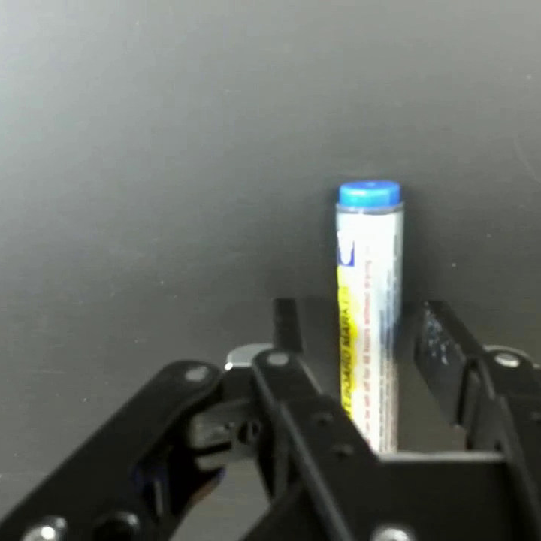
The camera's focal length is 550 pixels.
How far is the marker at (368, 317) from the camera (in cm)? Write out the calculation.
True size ≈ 1.8 cm
Edge pixels: (339, 317), (398, 317)
Apparent size = 398 - 339 = 59 px
Distance from the camera = focal length * true size / apparent size = 550 * 1.8 / 59 = 16.8 cm
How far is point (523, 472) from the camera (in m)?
0.084
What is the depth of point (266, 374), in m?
0.120
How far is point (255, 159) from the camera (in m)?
0.166
